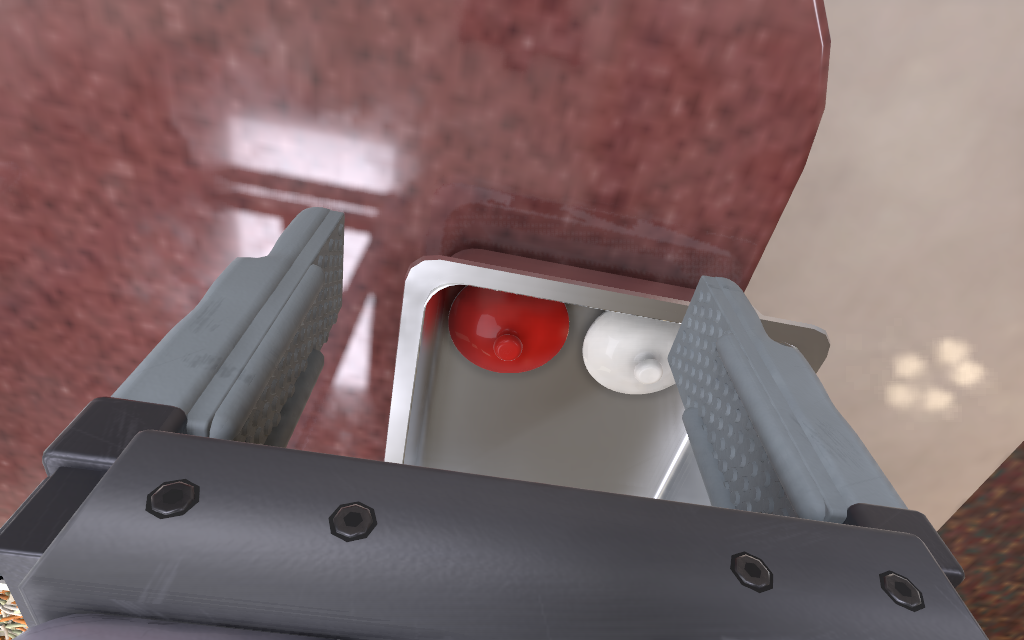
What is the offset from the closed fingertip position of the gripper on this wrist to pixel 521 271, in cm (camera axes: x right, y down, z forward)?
(0.4, -2.0, 17.9)

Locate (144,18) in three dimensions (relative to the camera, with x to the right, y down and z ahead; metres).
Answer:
(-0.201, -0.165, 0.317)

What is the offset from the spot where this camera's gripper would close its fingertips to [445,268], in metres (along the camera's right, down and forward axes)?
(-0.039, -0.021, 0.176)

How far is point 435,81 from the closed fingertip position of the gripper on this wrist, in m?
0.23

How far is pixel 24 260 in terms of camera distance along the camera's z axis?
402 mm

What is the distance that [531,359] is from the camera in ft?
1.37

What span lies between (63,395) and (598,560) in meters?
0.56

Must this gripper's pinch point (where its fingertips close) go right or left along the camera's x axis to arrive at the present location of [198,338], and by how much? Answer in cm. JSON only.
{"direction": "left", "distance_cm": 5.1}

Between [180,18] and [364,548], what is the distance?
361mm

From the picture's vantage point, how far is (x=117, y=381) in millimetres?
461

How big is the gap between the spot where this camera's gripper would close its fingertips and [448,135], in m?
0.23

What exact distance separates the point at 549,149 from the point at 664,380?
0.19 m

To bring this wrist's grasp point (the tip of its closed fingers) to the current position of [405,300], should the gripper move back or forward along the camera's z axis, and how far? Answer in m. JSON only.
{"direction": "forward", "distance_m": 0.188}

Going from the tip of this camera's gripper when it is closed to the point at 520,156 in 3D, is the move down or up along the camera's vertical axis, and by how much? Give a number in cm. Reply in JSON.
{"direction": "up", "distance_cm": 9.3}

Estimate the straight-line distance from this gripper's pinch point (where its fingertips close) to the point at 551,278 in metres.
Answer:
0.18

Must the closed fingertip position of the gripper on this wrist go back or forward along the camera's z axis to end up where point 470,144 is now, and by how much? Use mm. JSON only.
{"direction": "forward", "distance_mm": 199}

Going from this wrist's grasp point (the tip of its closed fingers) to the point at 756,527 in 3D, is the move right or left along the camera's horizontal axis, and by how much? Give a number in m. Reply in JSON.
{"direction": "right", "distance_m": 0.027}

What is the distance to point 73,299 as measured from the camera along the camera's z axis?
1.374 feet

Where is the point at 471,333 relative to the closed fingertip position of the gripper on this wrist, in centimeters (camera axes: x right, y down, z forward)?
(-3.0, 1.7, 25.0)

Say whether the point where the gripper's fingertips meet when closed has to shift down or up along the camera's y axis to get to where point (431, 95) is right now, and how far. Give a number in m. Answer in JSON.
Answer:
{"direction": "up", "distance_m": 0.123}
